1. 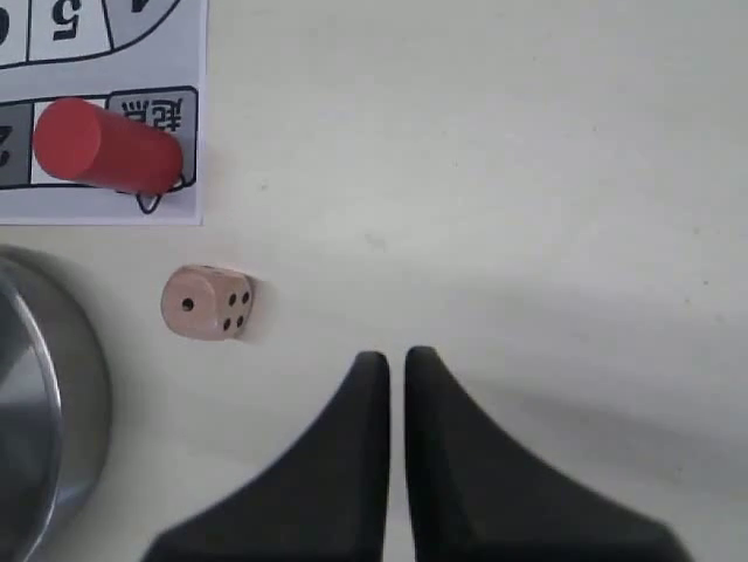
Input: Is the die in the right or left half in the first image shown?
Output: left
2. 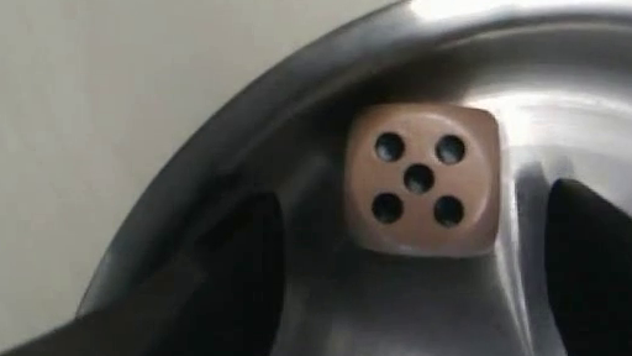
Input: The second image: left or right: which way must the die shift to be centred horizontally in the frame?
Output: left
